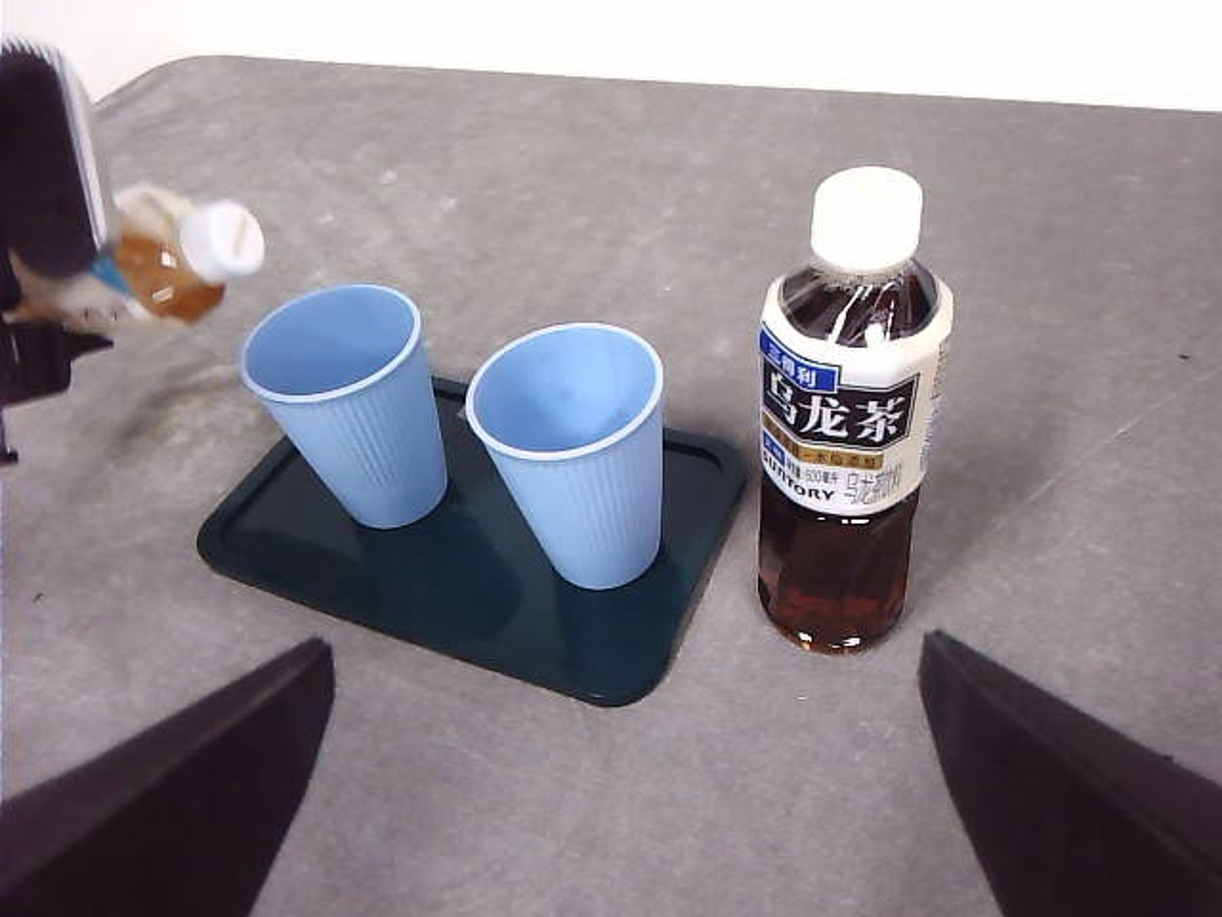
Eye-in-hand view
Q1. Determine the physical width of the bottle at column 854, row 325.
A1. ~2 in

Q2. Please report the distance between the lens and the bottle at column 854, row 325.
A2. ~10 in

